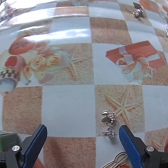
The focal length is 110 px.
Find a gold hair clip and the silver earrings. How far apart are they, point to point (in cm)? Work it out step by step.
Gold hair clip: at (114, 164), depth: about 11.7 cm
Silver earrings: at (108, 124), depth: about 12.7 cm
Gap in the image plane: about 5.4 cm
Depth gap = 12.7 - 11.7 = 1.0 cm
Straight-line distance = sqrt(gap in the image plane^2 + depth gap^2) = sqrt(5.4^2 + 1.0^2) = 5.5 cm
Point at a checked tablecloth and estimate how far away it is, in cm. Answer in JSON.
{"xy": [67, 106], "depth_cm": 13.1}
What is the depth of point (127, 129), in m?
0.096
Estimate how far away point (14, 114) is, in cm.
12.9
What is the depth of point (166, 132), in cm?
12.3
